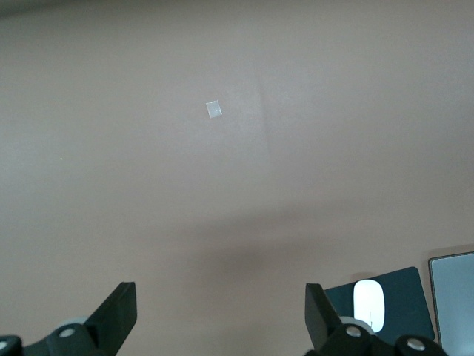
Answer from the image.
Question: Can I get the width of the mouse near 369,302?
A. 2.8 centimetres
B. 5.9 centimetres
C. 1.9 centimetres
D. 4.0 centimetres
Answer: B.

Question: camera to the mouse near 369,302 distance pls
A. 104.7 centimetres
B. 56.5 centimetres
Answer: B.

